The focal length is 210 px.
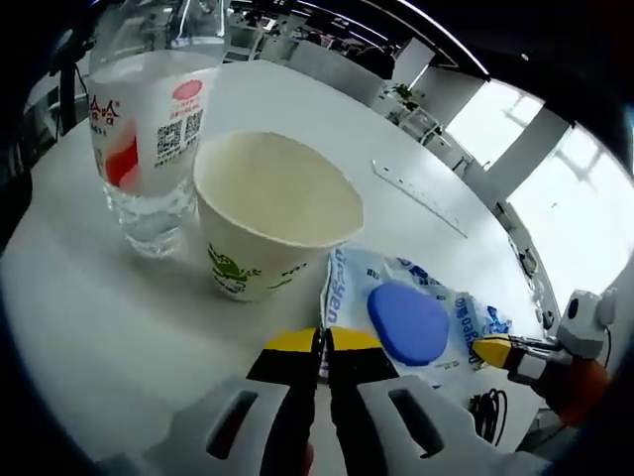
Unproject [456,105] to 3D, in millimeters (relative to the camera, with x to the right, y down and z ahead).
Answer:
(2811, -2774, 3123)

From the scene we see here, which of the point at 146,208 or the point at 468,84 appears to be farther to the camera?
the point at 468,84

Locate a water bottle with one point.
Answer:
[148,129]

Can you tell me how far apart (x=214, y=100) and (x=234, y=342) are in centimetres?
32.8

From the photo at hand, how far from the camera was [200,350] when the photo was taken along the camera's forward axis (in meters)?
0.088

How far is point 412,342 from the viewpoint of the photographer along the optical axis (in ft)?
0.464

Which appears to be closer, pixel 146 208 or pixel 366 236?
pixel 146 208

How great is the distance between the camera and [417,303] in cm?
16.8

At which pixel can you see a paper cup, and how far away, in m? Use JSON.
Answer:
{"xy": [272, 223], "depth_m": 0.122}

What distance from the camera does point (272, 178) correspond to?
0.105 m

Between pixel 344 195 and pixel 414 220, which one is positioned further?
pixel 414 220

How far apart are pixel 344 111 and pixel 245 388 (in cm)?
58.4

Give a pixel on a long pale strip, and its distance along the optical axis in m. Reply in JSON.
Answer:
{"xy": [417, 194], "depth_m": 0.368}

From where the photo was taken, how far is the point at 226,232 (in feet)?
0.203

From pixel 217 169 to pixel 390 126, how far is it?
790 millimetres

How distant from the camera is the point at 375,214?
24.8 cm

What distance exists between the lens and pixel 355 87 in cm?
73.7

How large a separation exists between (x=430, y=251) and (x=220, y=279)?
0.868ft

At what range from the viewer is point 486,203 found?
1220mm

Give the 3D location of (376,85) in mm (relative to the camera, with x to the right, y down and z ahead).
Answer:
(238, -673, 737)
